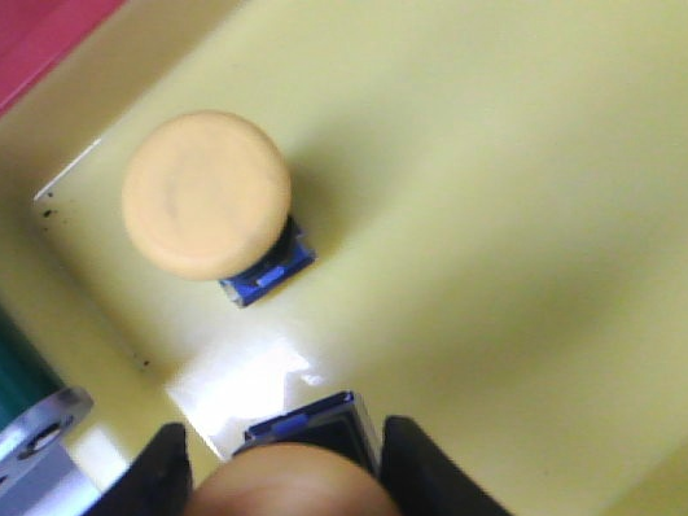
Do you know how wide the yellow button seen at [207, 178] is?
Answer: 3.8 cm
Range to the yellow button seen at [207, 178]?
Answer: 14.2 cm
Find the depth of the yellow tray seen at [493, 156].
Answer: 20.8 cm
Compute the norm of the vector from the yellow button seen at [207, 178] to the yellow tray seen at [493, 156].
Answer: 10.9 cm
